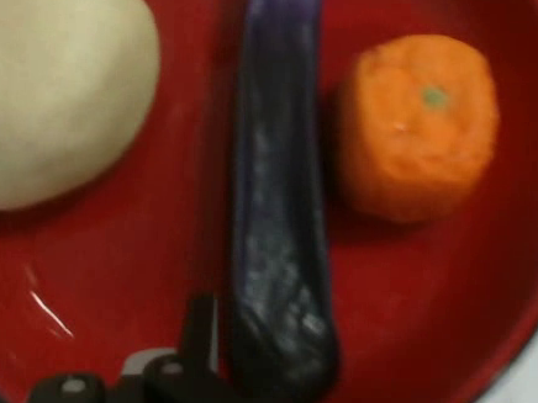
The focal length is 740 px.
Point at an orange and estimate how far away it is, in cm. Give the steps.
Position in the image: (421, 126)
Edges: (416, 35), (416, 222)
Size in pixels = 222 - 35 = 187 px
Actual size ≈ 6.5 cm
Distance from the camera = focal length · actual size / size in pixels = 740 · 6.5 / 187 = 25.7 cm
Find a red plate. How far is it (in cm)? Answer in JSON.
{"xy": [104, 305], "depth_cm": 28.1}
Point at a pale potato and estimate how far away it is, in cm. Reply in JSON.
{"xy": [42, 77], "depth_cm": 24.3}
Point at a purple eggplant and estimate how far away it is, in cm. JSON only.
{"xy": [280, 181], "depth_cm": 25.0}
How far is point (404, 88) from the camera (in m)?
0.245
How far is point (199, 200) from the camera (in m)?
0.290
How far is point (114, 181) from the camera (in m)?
0.292
